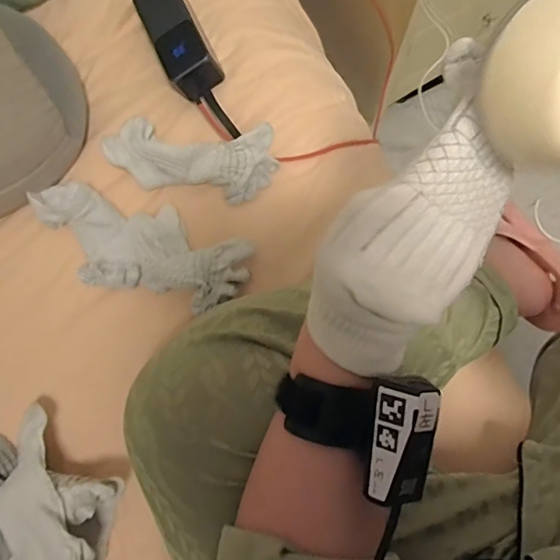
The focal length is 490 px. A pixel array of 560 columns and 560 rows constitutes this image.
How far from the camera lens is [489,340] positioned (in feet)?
1.74

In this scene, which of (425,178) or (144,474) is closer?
(425,178)

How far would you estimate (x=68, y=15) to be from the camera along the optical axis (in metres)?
0.60

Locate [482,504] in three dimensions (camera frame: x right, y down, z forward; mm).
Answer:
(164, 182, 393)

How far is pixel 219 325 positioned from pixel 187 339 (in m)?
0.03

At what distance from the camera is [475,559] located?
36.4 centimetres

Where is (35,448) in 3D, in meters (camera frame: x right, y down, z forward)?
(-0.225, 0.156, 0.454)

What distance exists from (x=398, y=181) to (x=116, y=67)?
0.49 meters

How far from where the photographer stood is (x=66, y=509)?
17.77 inches

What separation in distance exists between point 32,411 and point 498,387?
1.633 ft

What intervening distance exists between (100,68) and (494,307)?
1.738 feet

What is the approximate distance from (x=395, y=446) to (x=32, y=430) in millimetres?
355

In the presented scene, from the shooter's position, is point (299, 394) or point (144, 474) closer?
point (299, 394)

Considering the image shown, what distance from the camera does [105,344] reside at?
0.53 metres

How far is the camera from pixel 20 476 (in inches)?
17.68

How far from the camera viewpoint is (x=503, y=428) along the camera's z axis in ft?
1.75

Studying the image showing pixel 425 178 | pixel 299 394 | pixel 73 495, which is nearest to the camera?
pixel 425 178

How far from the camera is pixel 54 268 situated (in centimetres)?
55.6

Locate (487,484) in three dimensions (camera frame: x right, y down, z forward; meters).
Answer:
(0.178, 0.176, 0.415)

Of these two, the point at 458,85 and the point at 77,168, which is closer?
the point at 458,85

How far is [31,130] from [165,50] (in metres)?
0.17

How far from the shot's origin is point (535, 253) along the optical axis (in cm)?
56.4

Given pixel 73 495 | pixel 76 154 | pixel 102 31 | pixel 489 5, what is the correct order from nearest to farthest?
pixel 73 495 → pixel 76 154 → pixel 102 31 → pixel 489 5
